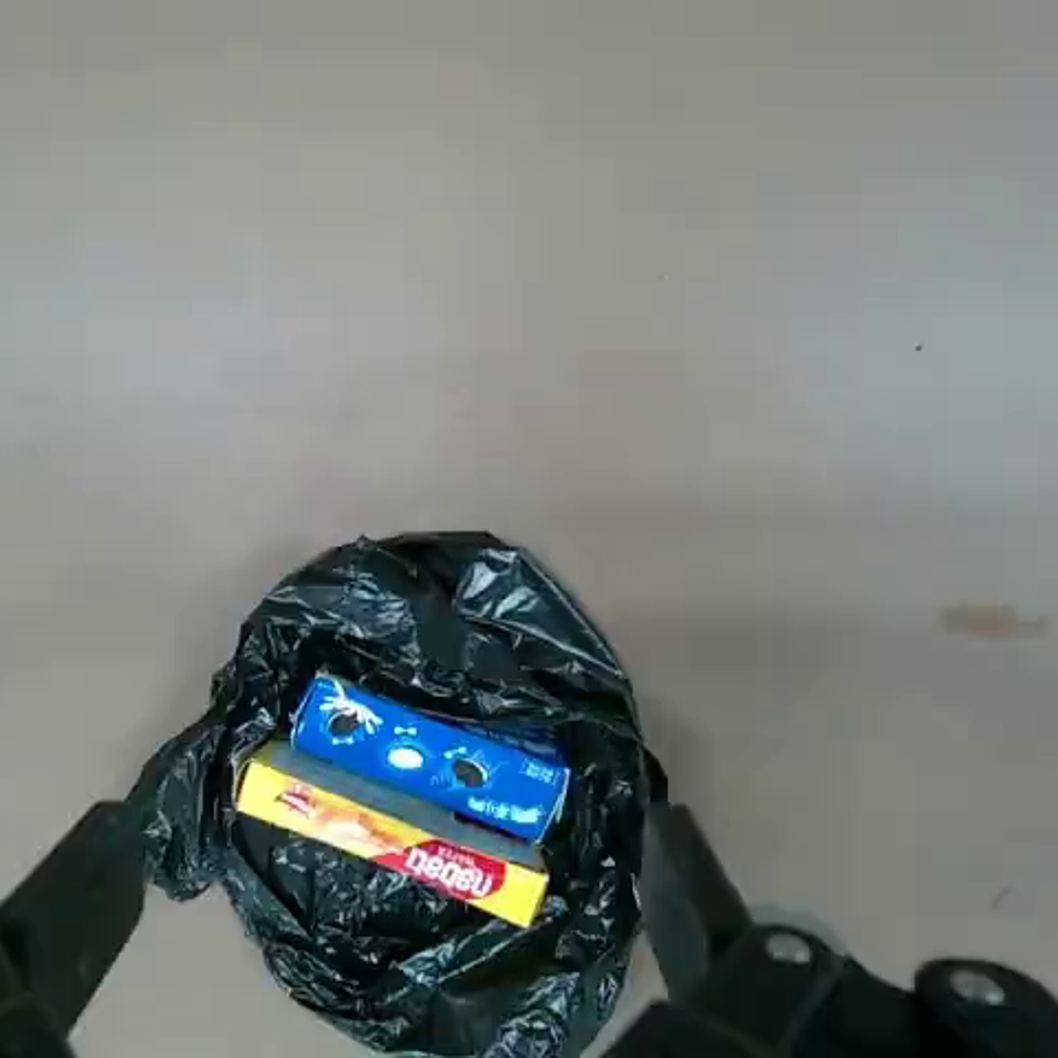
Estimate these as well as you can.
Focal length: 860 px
Input: In the real world, how long is the blue packet?
Output: Roughly 18.0 cm.
Input: please estimate depth for the blue packet
Output: Roughly 55.1 cm.
Input: How far does the black bag lie from the point of view of this shot?
Output: Roughly 49.6 cm.
Input: Can I get the width of the blue packet?
Output: Roughly 5.1 cm.
